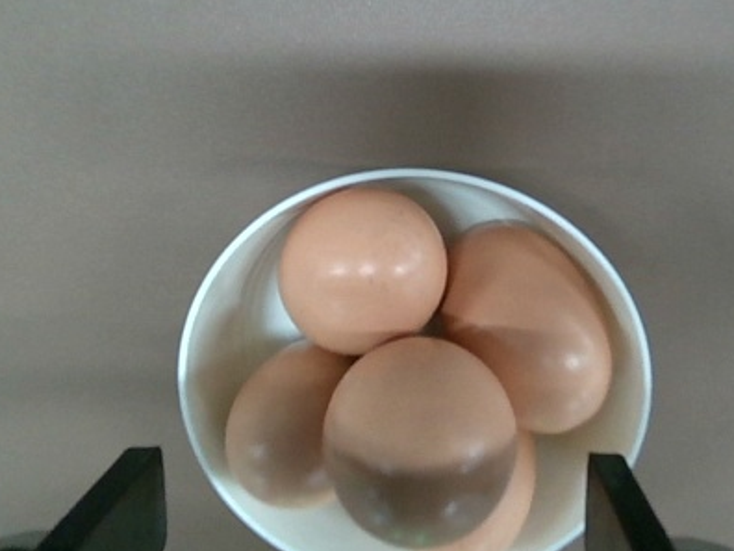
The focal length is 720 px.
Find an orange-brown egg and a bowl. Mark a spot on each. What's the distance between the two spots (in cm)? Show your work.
Orange-brown egg: at (278, 409), depth ~ 19.3 cm
Bowl: at (236, 323), depth ~ 21.2 cm
Offset in the image plane ~ 2.6 cm
Depth offset = 21.2 - 19.3 = 1.9 cm
Straight-line distance = sqrt(offset in the image plane**2 + depth offset**2) = sqrt(2.6**2 + 1.9**2) = 3.2 cm
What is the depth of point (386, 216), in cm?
18.5
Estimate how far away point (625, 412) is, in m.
0.192
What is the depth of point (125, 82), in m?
0.215
